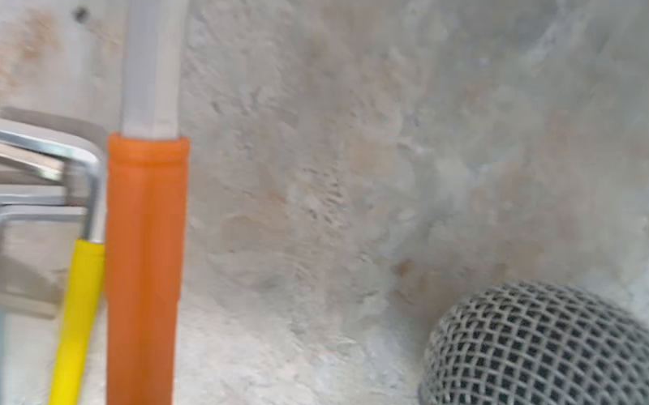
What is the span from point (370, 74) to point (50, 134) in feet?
0.285

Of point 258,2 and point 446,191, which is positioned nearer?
point 258,2

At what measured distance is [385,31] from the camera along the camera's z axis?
15.6 centimetres

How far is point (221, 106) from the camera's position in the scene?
145 millimetres

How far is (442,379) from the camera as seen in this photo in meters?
0.142

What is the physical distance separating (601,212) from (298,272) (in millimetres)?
81

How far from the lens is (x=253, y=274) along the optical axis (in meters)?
0.153

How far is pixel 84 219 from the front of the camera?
0.452 ft

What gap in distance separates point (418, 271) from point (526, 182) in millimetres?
35

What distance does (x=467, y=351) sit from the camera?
0.138m

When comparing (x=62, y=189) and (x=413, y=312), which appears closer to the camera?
(x=62, y=189)

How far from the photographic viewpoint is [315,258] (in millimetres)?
158

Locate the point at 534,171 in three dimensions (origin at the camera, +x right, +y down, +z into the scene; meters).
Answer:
(0.051, -0.008, 0.172)

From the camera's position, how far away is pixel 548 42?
6.62 inches

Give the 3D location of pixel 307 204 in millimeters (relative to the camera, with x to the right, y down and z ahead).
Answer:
(-6, 1, 155)

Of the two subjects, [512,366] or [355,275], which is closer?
[512,366]

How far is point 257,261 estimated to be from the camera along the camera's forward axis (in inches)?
6.03

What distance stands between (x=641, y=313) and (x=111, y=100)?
0.500 feet

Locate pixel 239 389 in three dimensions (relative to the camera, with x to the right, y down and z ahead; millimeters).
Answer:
(-24, 49, 156)

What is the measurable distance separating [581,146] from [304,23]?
79 millimetres

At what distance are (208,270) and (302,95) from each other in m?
0.051
